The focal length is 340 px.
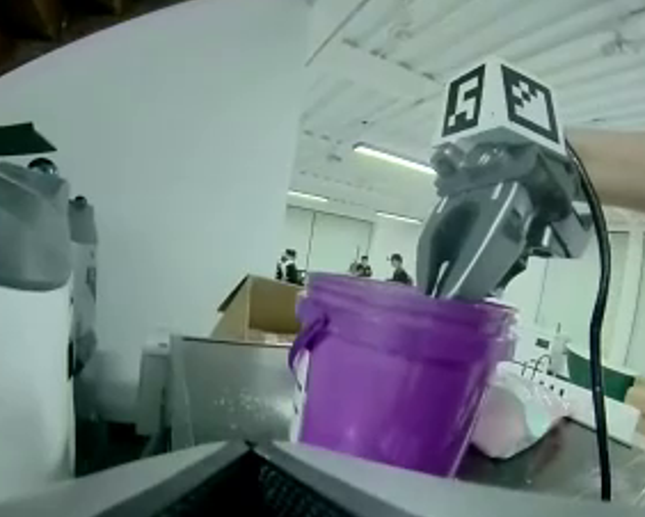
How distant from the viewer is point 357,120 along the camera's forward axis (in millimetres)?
3736

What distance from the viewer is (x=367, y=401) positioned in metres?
0.213

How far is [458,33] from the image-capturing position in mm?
2059

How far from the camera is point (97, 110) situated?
1.165m

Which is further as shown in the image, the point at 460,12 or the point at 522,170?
the point at 460,12

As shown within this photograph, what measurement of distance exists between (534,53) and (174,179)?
97.22 inches

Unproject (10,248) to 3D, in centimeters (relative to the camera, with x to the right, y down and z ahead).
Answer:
(-25.1, -1.1, 21.0)

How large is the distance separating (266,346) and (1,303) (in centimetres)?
48.9

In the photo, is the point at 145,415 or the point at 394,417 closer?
the point at 394,417

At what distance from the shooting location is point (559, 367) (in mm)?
5203

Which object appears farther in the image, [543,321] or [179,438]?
[543,321]

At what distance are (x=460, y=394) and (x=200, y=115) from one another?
1532 millimetres

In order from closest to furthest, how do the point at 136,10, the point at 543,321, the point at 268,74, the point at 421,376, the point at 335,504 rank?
the point at 335,504
the point at 421,376
the point at 136,10
the point at 268,74
the point at 543,321

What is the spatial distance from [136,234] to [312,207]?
164.75 inches

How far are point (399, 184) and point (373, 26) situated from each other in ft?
10.761

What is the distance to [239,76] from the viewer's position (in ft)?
4.860

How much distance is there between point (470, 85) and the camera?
25.1 centimetres

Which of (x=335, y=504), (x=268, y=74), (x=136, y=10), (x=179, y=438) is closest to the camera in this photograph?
(x=335, y=504)

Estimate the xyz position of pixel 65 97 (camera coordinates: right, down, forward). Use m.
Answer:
(-1.012, -0.683, 1.084)

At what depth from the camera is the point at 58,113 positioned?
1.079 metres

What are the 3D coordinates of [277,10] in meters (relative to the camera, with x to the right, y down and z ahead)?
(-0.173, -1.252, 1.528)

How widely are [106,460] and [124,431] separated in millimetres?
243

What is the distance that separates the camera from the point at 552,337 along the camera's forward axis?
537.8cm
